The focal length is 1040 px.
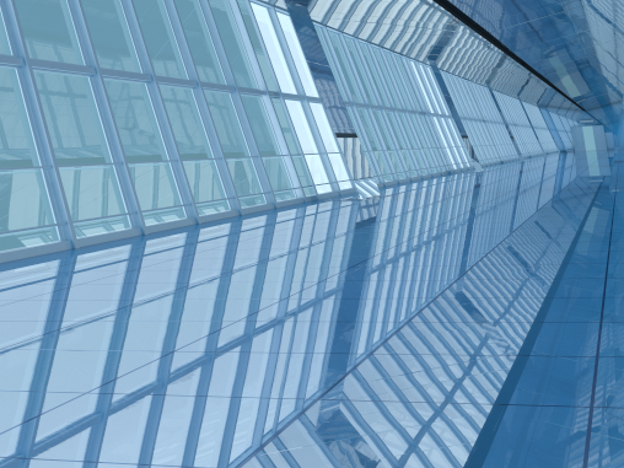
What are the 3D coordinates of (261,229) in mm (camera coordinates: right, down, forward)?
(-678, -68, 14922)

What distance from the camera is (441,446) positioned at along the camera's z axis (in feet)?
12.7

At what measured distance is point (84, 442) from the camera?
4054 millimetres

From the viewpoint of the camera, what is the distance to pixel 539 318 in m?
6.37

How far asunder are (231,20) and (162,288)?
33685mm

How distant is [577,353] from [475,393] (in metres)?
0.93

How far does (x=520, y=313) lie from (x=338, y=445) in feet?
9.44

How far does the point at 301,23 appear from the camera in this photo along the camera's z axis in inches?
930

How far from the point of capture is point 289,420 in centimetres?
427

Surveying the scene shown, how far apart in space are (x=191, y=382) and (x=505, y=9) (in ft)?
63.1

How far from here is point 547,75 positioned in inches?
1793

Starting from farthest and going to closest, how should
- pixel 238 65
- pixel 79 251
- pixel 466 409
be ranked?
1. pixel 238 65
2. pixel 79 251
3. pixel 466 409

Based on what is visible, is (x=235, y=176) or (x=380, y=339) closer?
(x=380, y=339)

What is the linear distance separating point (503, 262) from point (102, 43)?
30.2m

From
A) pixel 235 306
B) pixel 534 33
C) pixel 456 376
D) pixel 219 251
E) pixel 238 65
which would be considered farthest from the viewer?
pixel 238 65

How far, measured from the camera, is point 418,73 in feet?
136

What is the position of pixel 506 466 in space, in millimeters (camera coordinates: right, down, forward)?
(562, 628, 3628)

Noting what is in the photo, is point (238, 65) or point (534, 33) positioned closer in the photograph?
point (534, 33)

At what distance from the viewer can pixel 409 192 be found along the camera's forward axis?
82.8 ft

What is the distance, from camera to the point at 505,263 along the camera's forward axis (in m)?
9.25

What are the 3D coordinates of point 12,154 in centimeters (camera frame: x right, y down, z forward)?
(-1059, -252, 3797)

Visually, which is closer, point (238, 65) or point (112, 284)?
point (112, 284)

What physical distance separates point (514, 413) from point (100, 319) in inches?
134
